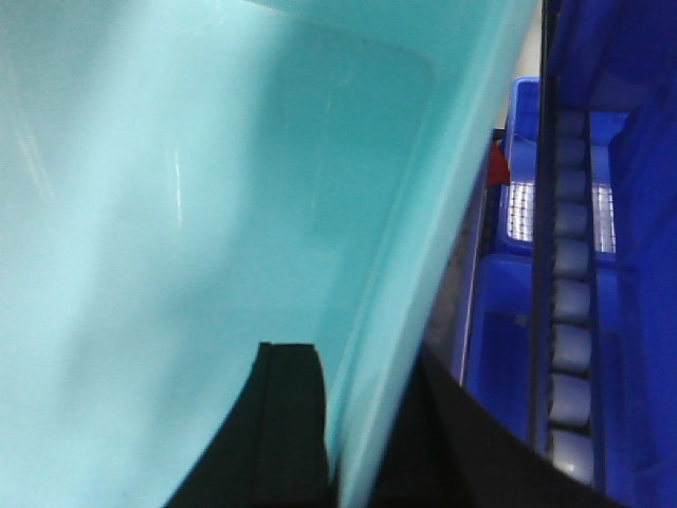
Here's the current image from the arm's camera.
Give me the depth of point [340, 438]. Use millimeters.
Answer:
It's roughly 97 mm from the lens.
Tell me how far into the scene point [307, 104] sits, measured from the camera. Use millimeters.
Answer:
It's about 186 mm away.
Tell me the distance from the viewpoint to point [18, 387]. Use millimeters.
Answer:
I'd say 184 mm.
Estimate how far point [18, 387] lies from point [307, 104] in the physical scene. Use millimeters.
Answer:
Roughly 142 mm.
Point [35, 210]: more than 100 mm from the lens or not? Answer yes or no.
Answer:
Yes.
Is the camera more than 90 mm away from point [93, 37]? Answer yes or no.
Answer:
Yes.
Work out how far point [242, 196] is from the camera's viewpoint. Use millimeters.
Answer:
Point [242, 196] sits about 185 mm away.
